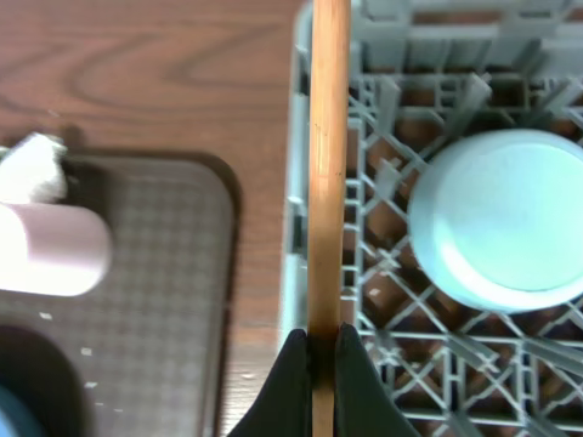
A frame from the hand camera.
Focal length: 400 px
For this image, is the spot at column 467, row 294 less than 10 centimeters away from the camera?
no
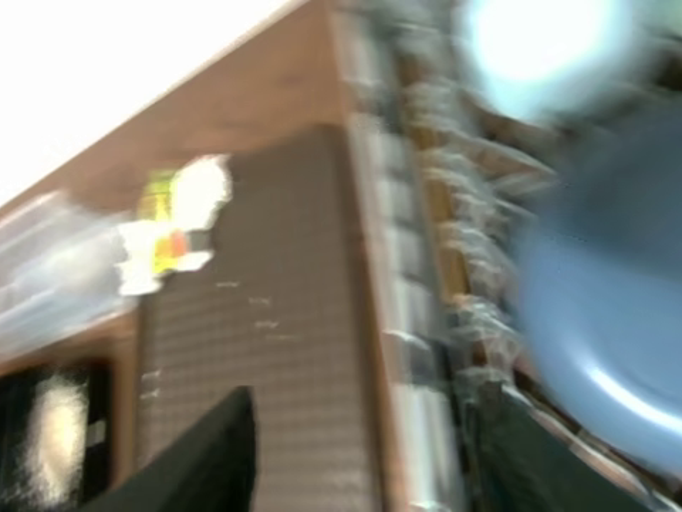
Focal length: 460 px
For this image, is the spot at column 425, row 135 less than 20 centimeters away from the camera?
no
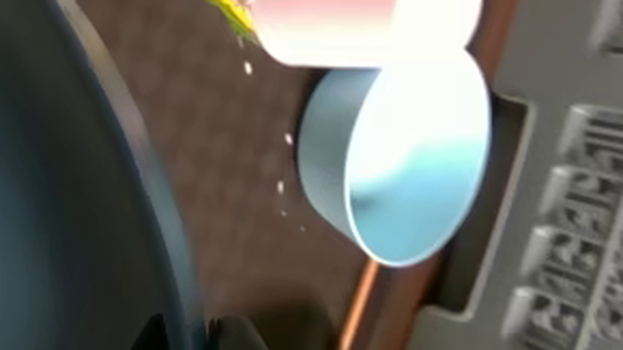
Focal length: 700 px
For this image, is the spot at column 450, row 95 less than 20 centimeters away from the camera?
no
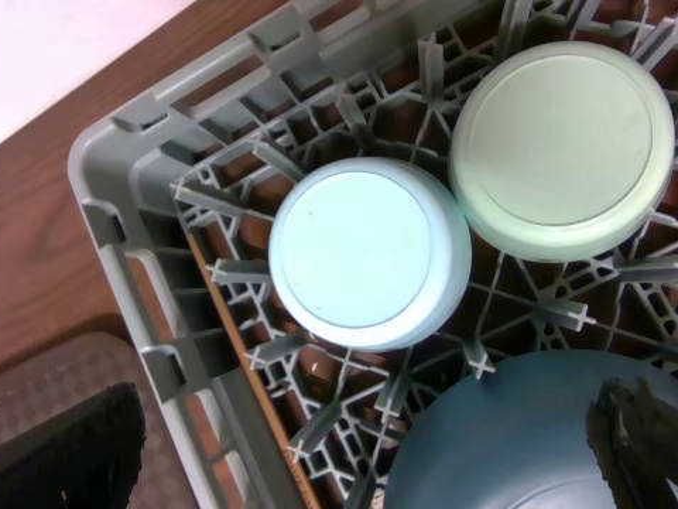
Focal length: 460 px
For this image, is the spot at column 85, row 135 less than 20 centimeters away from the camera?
no
